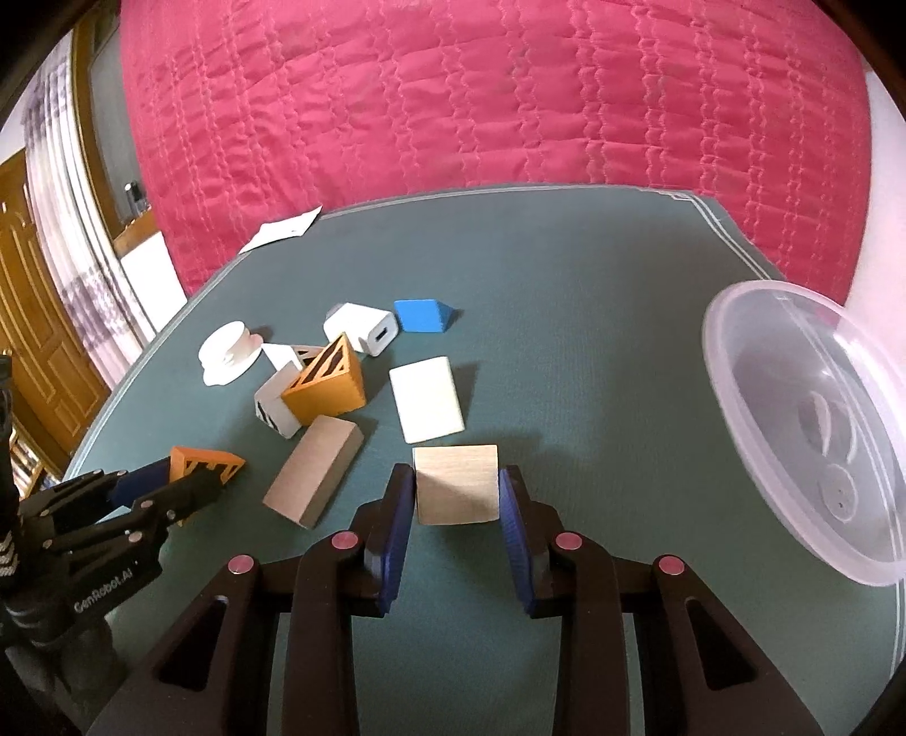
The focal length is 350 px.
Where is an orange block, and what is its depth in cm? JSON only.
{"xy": [328, 386], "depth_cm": 18.1}
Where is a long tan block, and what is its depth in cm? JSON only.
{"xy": [310, 476], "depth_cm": 15.5}
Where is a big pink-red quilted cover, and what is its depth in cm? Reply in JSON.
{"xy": [265, 111], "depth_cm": 42.3}
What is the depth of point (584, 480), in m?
0.146
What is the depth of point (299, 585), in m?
0.059
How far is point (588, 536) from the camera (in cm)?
12.7
